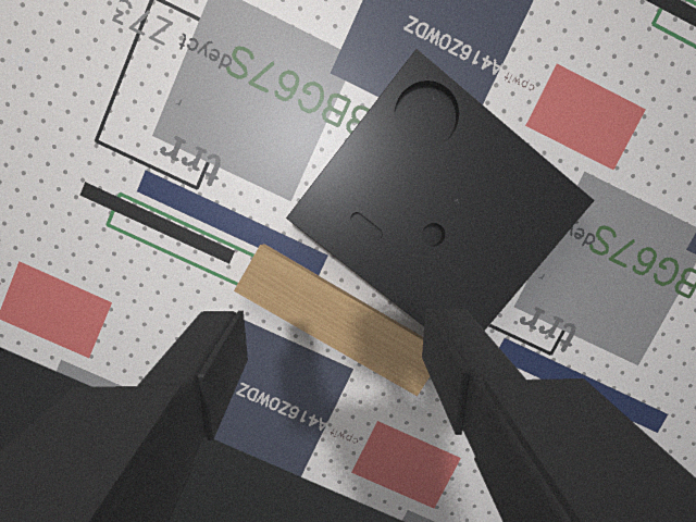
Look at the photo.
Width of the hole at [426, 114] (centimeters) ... 3.9 cm
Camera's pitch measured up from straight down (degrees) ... 5°
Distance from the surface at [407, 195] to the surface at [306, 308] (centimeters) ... 9.6 cm
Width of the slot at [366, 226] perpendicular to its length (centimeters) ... 0.8 cm
